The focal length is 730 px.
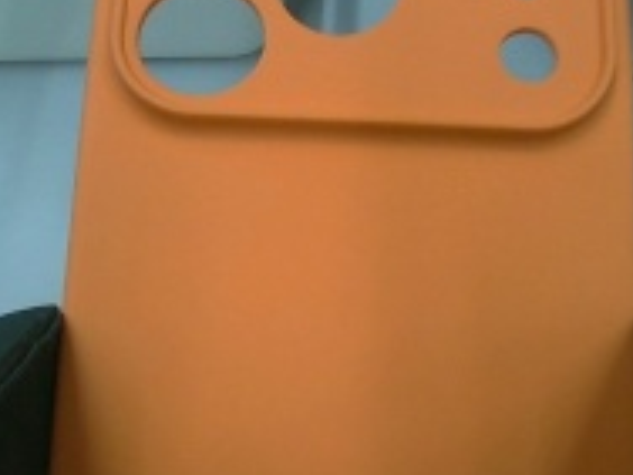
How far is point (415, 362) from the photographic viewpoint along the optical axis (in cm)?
8.3

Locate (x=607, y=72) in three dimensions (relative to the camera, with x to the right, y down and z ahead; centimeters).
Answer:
(3.5, -2.0, 9.2)

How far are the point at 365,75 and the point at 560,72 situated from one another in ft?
0.078

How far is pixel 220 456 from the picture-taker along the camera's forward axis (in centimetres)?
7.9

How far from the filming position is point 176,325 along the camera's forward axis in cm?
8.3

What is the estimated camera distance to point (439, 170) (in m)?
0.089

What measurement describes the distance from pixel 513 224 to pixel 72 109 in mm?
223

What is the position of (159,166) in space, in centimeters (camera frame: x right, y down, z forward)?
(-1.9, -0.8, 8.8)

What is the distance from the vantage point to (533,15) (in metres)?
0.095

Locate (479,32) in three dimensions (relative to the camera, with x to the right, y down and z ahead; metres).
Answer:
(0.020, -0.025, 0.094)

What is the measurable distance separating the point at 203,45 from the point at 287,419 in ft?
0.695

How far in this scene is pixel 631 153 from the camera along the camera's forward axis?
9.2cm

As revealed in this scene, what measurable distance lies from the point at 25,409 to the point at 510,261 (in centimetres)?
5.7

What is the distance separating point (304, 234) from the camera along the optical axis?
86mm

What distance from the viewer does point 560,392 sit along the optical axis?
84 mm

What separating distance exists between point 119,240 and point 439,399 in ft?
0.136

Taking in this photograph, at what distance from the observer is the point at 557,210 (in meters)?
0.089

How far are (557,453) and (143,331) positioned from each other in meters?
0.049
